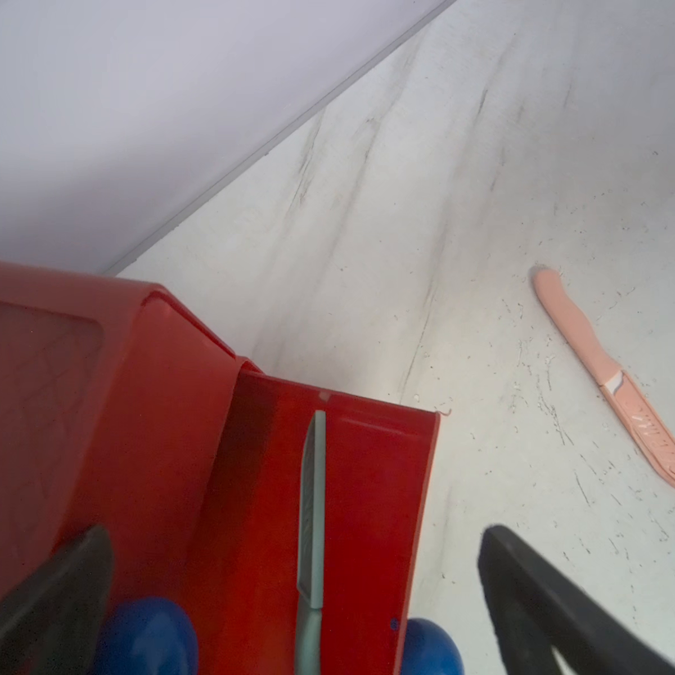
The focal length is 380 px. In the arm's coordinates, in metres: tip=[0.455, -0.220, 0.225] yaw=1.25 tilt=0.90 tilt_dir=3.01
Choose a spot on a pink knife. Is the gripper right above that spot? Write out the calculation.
Pink knife: at (647, 430)
Spot straight below the gripper: (333, 533)
Gap right in the image ≈ 0.191 m
Gap up in the image ≈ 0.053 m
Image right, in the arm's axes = (cos(yaw), sin(yaw)) = (cos(1.25), sin(1.25)) = (0.315, 0.949)
Image up, in the arm's axes = (-sin(yaw), cos(yaw)) = (-0.949, 0.315)
Move = gap right × image right + gap up × image up = 0.191 × (0.315, 0.949) + 0.053 × (-0.949, 0.315) = (0.010, 0.198) m
Goal = tip + move = (0.455, -0.220) + (0.010, 0.198) = (0.465, -0.022) m
Length of the move = √(0.010² + 0.198²) = 0.198 m
Lined up (within 0.02 m)? 0.198 ≥ 0.02, so no
